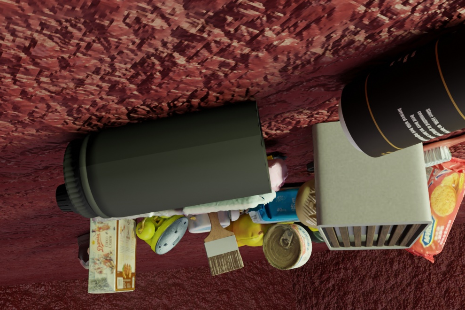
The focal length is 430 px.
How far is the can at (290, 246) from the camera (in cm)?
81.2
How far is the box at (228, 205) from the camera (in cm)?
50.1
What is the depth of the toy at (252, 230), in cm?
92.8
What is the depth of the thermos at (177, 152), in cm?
40.8
